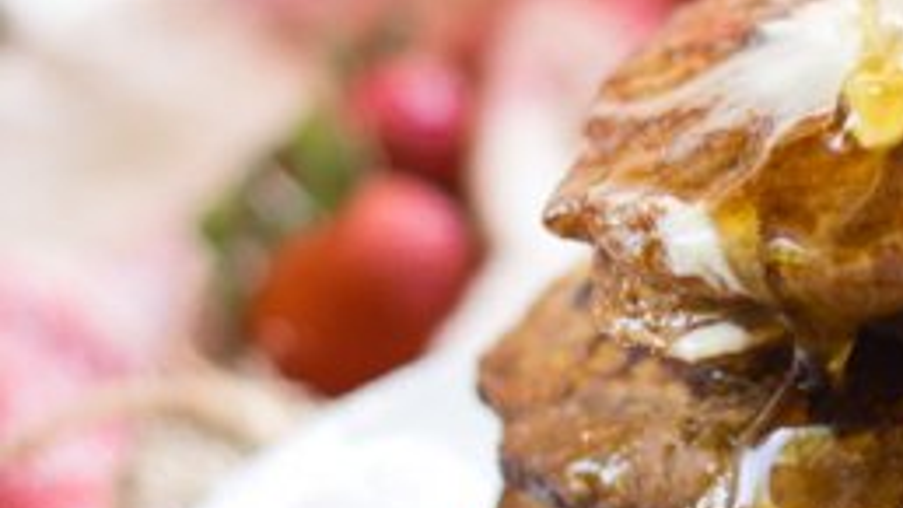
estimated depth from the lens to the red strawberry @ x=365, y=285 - 25.2 in
